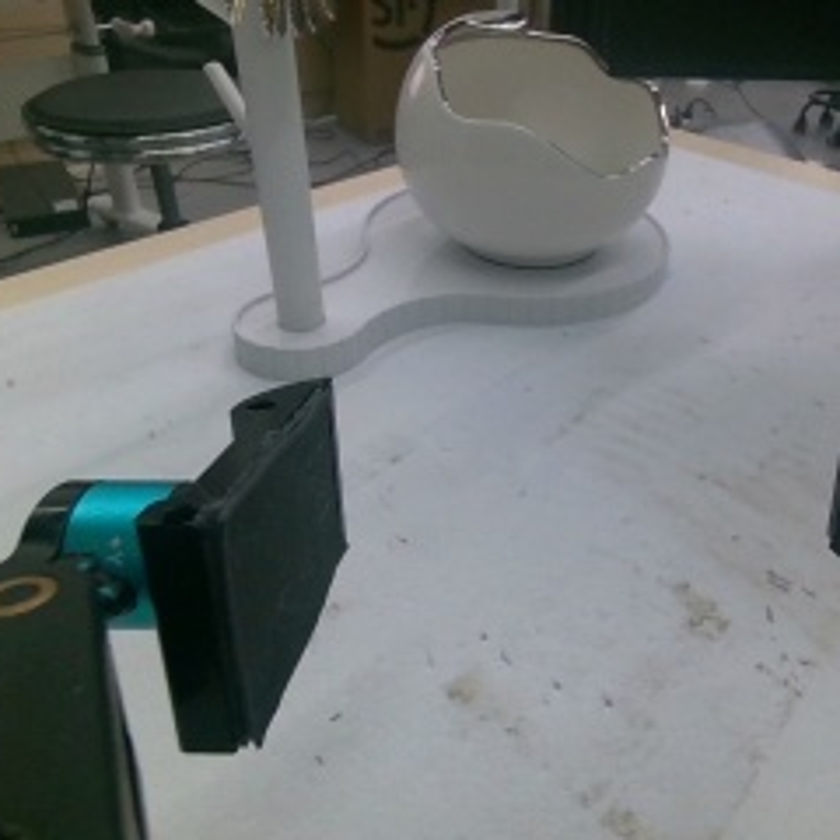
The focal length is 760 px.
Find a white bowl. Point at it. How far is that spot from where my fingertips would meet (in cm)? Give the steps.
Where the fingertips would meet: pixel (586, 470), depth ≈ 11.4 cm
White bowl: pixel (530, 134), depth ≈ 31.7 cm
Forward = object depth - fingertip depth = 31.7 - 11.4 = 20.3 cm
Right of the fingertips ≈ -0.6 cm
Down from the fingertips ≈ -12.7 cm
Total distance = sqrt(forward^2 + right^2 + down^2) = sqrt(20.3^2 + (-0.6)^2 + (-12.7)^2) = 24.0 cm
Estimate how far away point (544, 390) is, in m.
0.323
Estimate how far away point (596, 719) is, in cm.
20.0
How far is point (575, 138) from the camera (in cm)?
41.0
